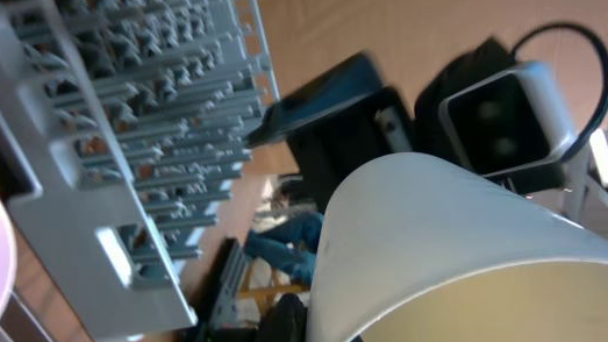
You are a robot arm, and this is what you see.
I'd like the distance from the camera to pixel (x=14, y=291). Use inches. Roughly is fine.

10 inches

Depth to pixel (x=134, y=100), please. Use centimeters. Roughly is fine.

43 centimeters

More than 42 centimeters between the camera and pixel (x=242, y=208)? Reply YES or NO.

YES

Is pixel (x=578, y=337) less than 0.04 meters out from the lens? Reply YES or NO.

NO

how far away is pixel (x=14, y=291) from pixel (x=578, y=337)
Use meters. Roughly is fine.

0.32 meters

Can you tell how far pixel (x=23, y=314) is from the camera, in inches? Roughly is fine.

10 inches

